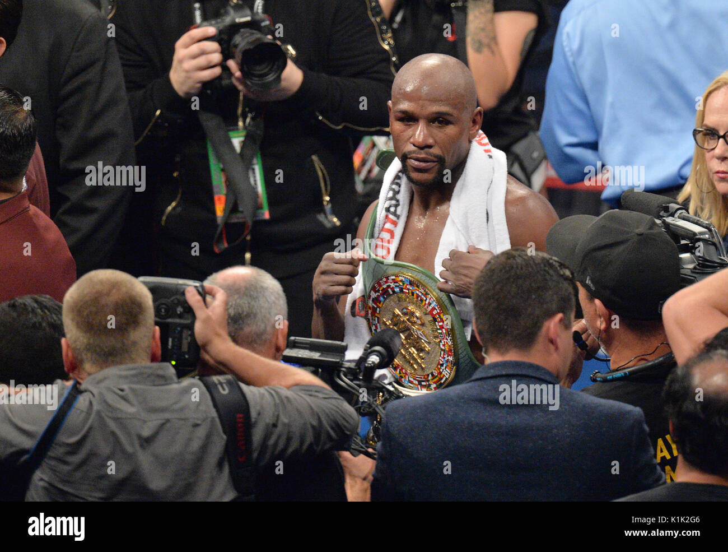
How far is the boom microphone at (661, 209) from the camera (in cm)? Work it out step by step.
Edges: (620, 198), (712, 225)
Actual size across the line of sight: about 26.0 cm
Size in the image = sqrt((712 - 620)^2 + (225 - 198)^2) = 96 px
Focal length: about 1020 px
Distance from the camera = focal length * actual size / size in the image = 1020 * 26.0 / 96 = 276.2 cm
